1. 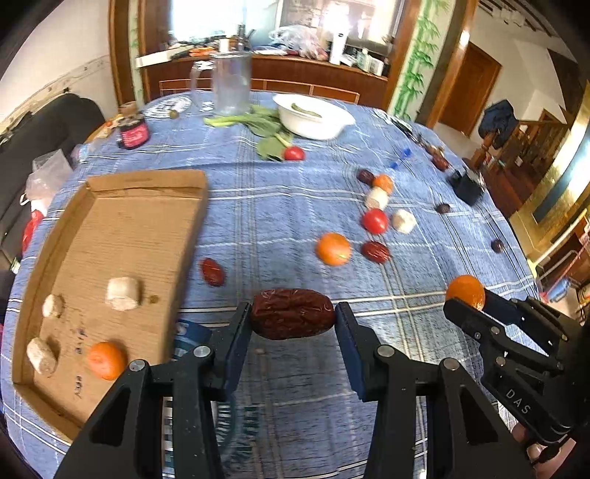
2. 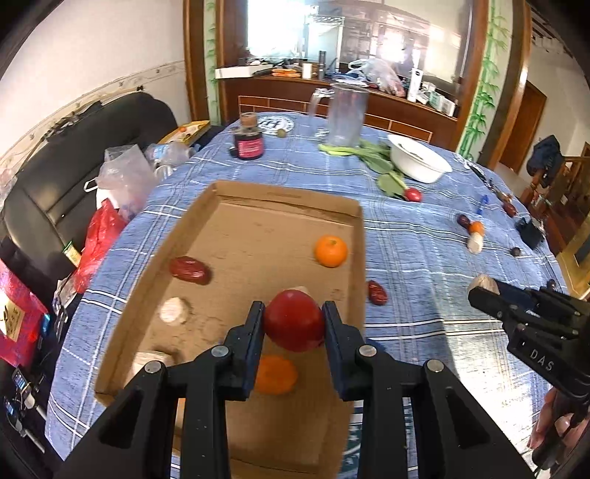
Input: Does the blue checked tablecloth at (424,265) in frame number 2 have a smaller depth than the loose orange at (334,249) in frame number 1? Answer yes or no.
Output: No
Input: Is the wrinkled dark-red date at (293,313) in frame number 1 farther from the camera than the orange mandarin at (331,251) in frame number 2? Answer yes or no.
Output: No
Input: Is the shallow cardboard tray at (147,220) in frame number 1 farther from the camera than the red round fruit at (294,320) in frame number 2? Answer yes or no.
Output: Yes
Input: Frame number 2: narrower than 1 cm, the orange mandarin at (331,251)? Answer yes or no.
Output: No
